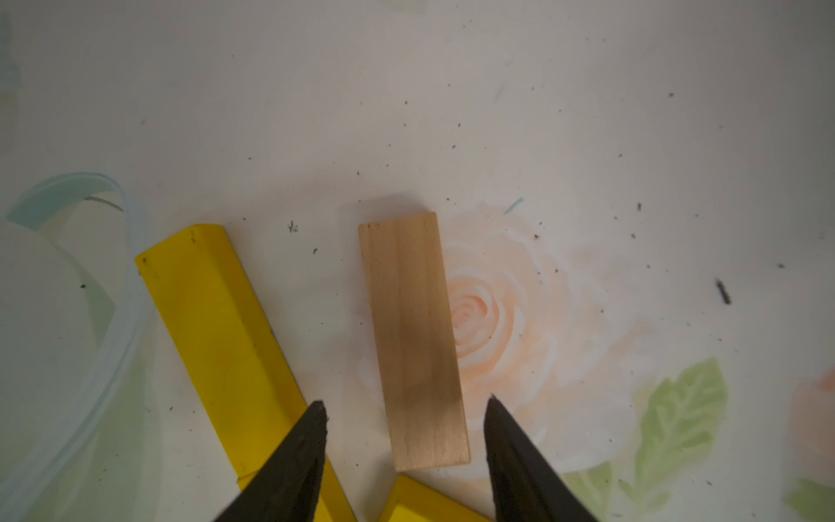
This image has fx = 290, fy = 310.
Query: What planar move lines the claw up with the tan block at column 414, row 338, no forward motion? Reply in plain English.
Result: Move the gripper 0.2 cm right and 1.3 cm up.
Query: Teleop check — nudging the hand 1 cm forward, would it still be short of the tan block at column 414, row 338? Answer yes or no.
Result: Yes.
